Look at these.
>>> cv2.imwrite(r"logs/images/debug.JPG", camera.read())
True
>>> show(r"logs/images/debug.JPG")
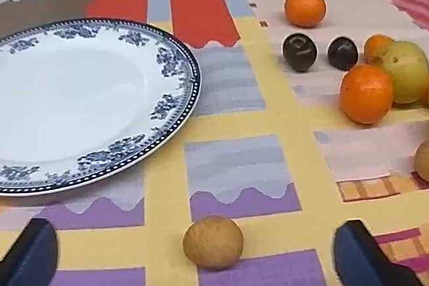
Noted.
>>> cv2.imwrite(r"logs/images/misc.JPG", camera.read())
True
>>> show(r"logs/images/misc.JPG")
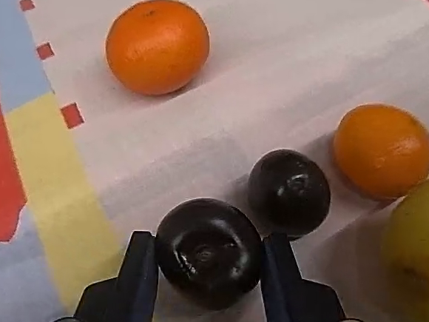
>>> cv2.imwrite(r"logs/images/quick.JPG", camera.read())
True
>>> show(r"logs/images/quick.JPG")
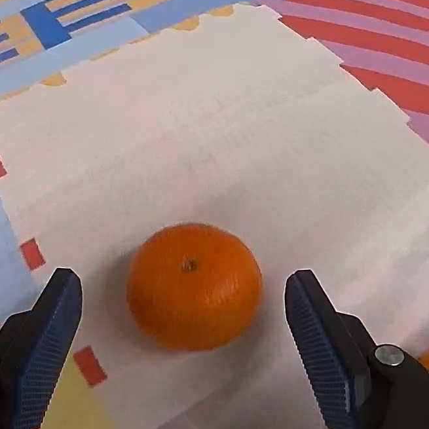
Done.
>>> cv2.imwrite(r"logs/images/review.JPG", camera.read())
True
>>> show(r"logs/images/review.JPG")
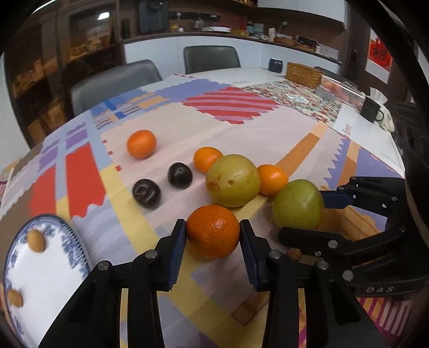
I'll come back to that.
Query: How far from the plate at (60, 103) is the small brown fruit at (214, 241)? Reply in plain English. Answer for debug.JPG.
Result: The distance is about 165 mm.
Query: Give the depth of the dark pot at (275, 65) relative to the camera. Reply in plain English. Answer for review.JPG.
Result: I'd say 719 mm.
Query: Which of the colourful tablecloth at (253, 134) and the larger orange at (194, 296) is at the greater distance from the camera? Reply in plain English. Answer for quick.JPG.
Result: The farther one is the colourful tablecloth.
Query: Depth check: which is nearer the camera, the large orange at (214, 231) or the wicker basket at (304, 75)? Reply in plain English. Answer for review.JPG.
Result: The large orange is in front.
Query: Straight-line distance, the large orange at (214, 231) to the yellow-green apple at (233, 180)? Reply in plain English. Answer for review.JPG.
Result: That's roughly 44 mm.
